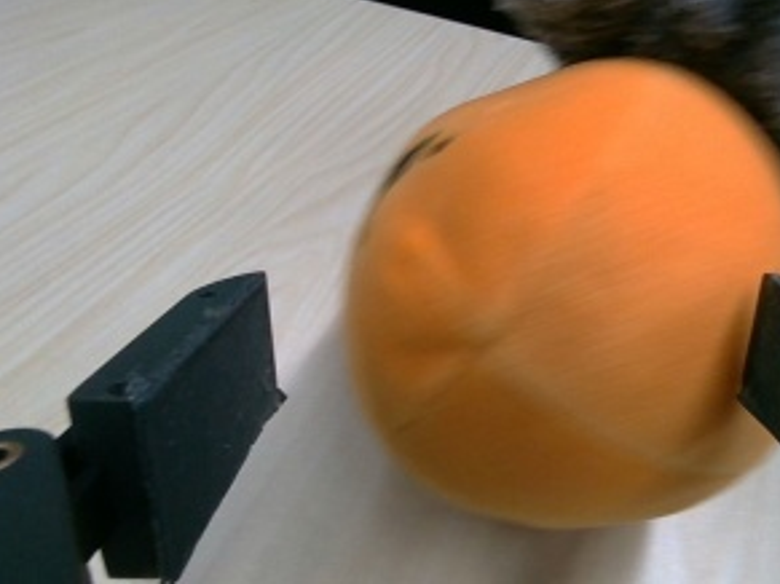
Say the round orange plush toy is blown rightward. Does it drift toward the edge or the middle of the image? the edge
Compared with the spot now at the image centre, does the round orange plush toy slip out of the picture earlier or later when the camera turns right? later
